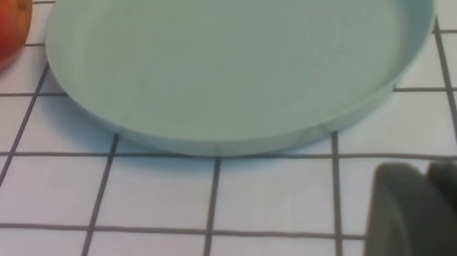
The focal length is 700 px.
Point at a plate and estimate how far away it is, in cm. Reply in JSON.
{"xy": [238, 30], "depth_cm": 36.6}
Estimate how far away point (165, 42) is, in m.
0.371
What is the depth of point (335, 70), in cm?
33.0
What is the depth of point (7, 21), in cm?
34.2
